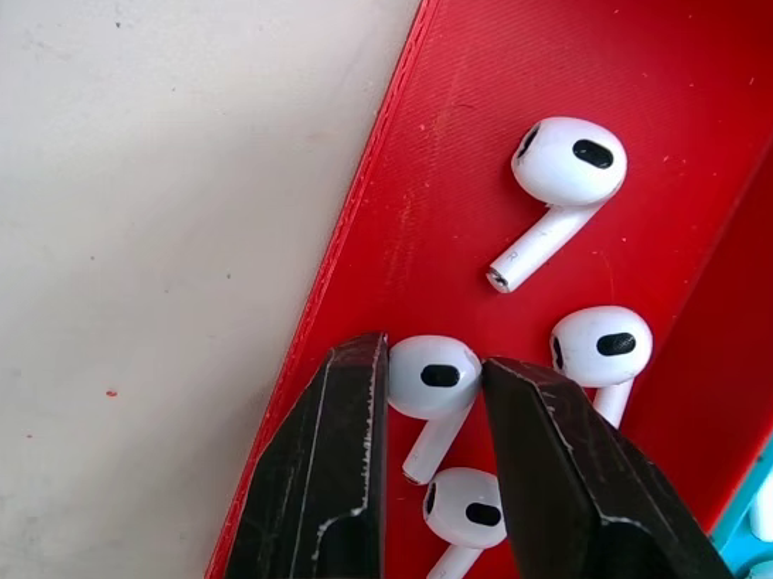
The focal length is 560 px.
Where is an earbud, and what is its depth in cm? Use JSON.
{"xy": [568, 162], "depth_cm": 8.9}
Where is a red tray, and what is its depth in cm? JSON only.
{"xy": [725, 239], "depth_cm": 10.8}
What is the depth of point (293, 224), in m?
0.098
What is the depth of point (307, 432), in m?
0.069
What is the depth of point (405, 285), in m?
0.102
